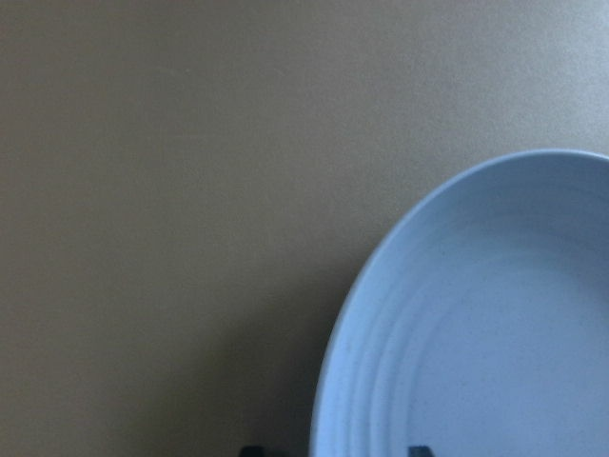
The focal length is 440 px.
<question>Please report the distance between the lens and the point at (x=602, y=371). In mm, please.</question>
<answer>188mm</answer>
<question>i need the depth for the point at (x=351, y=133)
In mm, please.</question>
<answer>188mm</answer>
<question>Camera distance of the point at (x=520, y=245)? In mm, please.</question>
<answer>187mm</answer>
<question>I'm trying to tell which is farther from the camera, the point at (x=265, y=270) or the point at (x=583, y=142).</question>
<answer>the point at (x=583, y=142)</answer>
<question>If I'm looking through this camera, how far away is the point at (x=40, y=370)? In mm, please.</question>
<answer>142mm</answer>
